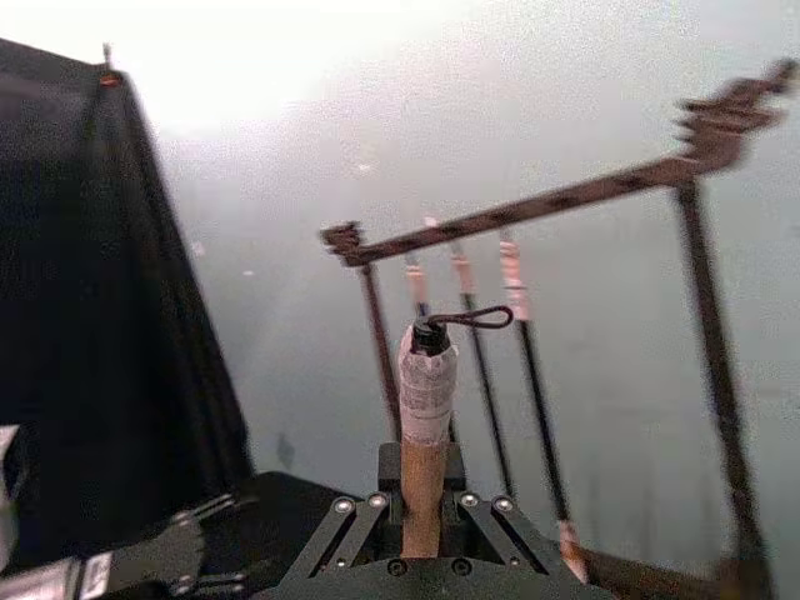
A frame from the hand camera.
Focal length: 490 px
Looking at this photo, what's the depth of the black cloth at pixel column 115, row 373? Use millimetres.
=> 898
